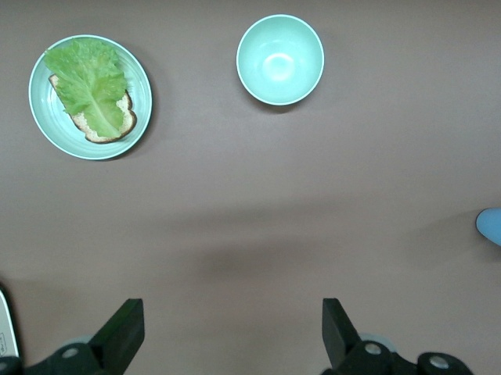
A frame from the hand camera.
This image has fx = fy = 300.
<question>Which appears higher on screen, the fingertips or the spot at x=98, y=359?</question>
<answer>The fingertips are higher in the 2D image.</answer>
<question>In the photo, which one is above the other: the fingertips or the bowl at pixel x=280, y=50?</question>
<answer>The bowl at pixel x=280, y=50 appears above the fingertips in the photo.</answer>
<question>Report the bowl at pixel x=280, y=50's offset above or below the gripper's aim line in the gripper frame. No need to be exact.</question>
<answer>You need 10in up.</answer>
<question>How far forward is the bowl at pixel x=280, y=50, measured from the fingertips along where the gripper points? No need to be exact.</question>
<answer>14in from the fingertips.</answer>
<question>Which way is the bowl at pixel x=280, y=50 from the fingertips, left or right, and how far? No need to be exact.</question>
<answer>About 2in to the right.</answer>
